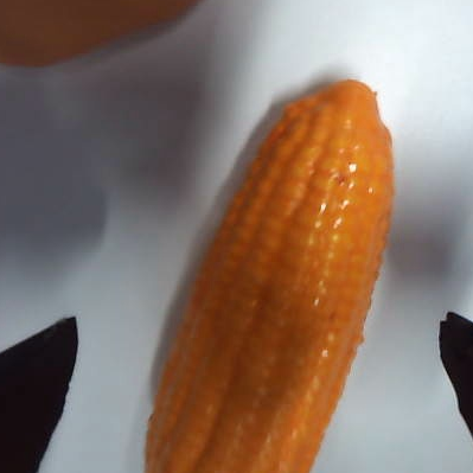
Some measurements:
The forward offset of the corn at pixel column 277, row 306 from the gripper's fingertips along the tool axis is 0.011 meters.
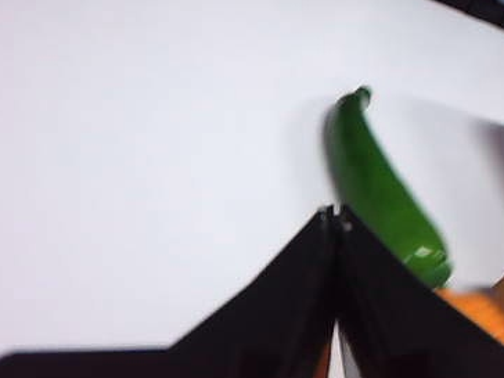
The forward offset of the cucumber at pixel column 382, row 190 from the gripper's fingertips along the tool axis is 0.151 meters.
